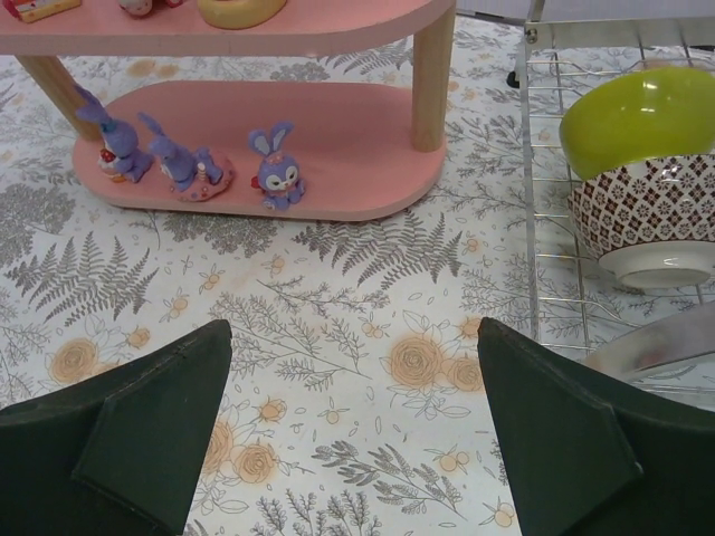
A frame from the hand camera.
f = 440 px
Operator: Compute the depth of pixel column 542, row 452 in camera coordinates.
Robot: 0.097 metres
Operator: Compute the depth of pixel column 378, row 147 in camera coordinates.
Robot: 0.428 metres
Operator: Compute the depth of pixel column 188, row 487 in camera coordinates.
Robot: 0.111 metres
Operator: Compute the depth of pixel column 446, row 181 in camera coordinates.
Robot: 0.437 metres
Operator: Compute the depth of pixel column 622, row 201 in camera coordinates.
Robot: 0.276 metres
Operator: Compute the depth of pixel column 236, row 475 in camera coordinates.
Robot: 0.315 metres
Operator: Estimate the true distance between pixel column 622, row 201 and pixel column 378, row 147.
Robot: 0.226 metres
